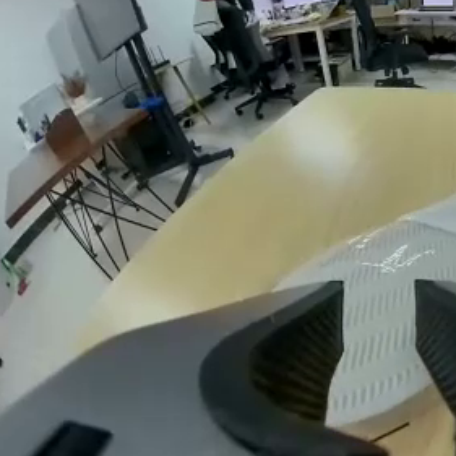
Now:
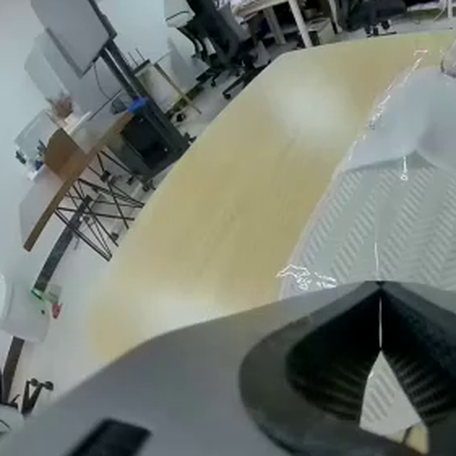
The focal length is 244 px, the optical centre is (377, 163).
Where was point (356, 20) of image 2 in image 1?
[378, 62]
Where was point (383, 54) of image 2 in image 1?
[431, 109]
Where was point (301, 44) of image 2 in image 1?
[319, 75]
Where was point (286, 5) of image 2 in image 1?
[312, 35]
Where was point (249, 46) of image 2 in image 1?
[269, 67]
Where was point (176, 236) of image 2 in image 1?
[204, 274]
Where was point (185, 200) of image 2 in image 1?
[216, 233]
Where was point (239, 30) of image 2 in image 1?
[263, 50]
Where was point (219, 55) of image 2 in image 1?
[239, 71]
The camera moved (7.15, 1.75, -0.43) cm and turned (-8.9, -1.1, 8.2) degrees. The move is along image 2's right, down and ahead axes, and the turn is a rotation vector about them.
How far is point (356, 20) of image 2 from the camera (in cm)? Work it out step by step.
In image 1: (378, 62)
Lens distortion: too large to triangulate
Depth ≈ 187.4 cm
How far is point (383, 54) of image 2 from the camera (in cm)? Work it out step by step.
In image 1: (431, 109)
Lens distortion: too large to triangulate
Depth ≈ 39.9 cm
